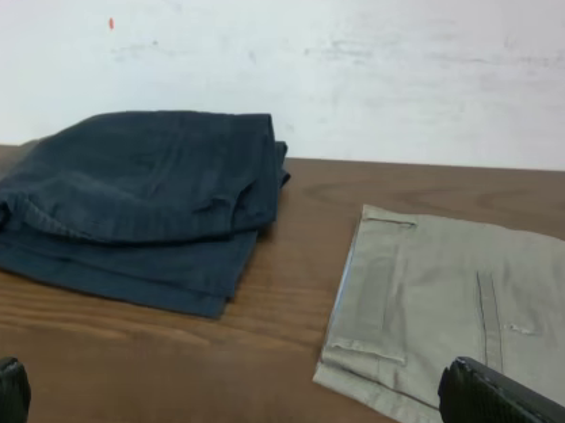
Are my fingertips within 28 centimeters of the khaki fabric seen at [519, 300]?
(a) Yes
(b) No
(b) No
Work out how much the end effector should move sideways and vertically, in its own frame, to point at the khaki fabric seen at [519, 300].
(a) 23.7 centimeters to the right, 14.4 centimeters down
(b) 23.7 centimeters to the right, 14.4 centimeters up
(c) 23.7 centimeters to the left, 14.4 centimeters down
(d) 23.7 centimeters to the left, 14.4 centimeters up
(a) 23.7 centimeters to the right, 14.4 centimeters down
